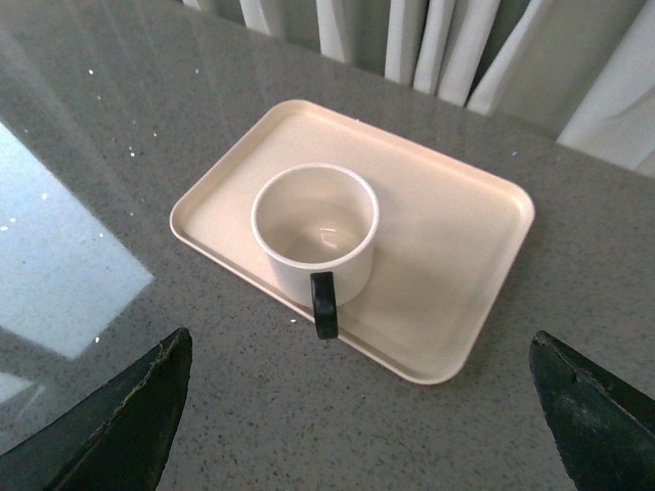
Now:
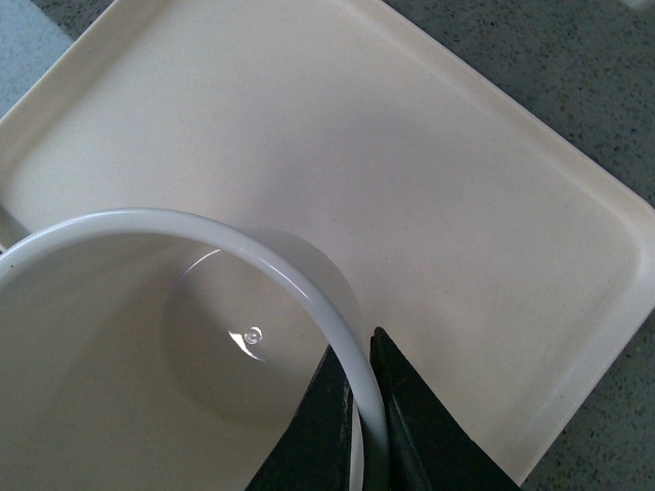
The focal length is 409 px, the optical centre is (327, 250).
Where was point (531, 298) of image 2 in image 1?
[472, 241]
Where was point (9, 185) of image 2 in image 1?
[180, 227]
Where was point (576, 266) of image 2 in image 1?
[493, 223]
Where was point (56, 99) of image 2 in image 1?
[204, 185]
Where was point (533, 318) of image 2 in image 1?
[476, 250]
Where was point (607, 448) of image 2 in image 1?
[538, 311]
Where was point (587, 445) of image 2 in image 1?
[527, 311]
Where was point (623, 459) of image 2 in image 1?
[549, 315]
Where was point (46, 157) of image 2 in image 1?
[199, 212]
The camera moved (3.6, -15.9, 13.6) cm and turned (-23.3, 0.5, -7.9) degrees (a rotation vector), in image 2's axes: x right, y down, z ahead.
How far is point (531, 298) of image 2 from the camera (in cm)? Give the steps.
Match in image 1: (472, 241)
Lens distortion: small
Without the rotation = (472, 241) rotated by (23.3, -0.5, 7.9) degrees = (492, 87)
Parallax in y = 87 - 298 = -211 px
Pixels from centre = 87 - 250 = -163 px
Depth = (focal length · move down - pixels from centre · move ahead) / parallax = (409 · (-15.9) - (-163) · 13.6) / (-211) = (-6503.1 - (-2216.8)) / (-211) = -4286.3 / (-211) = 20.3 cm
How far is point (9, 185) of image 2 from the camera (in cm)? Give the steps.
Match in image 1: (180, 227)
Lens distortion: small
Without the rotation = (180, 227) rotated by (23.3, -0.5, 7.9) degrees = (175, 22)
Parallax in x = 175 - 9 = 166 px
Pixels from centre = 175 - 327 = -152 px
Depth = (focal length · move right - pixels from centre · move ahead) / parallax = (409 · 3.6 - (-152) · 13.6) / 166 = (1472.4 - (-2067.2)) / 166 = 3539.6 / 166 = 21.3 cm
